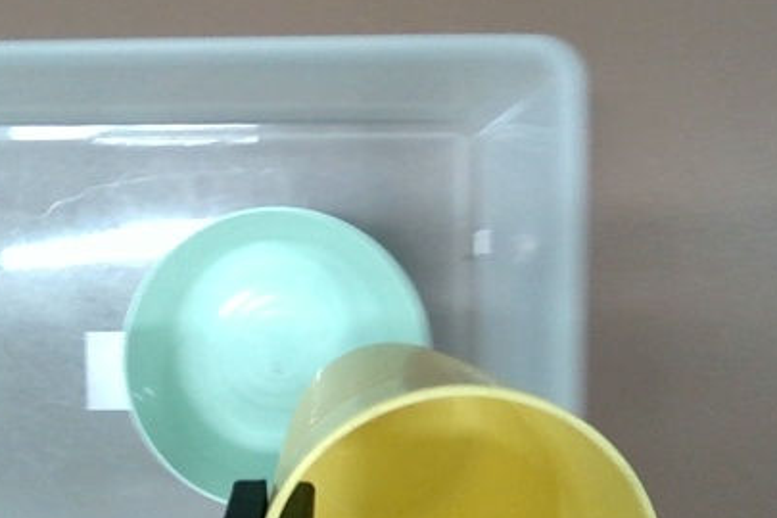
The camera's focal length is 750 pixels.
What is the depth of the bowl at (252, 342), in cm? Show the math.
Real span ≈ 12.8 cm
Opposite edges: (142, 433), (369, 236)
Span in the image = √((369 − 142)² + (433 − 236)²) = 301 px
Depth = focal length × real span / span in the image = 750 × 12.8 / 301 = 31.9 cm
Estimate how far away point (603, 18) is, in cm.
33.4
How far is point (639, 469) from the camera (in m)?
0.342
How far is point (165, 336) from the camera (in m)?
0.333
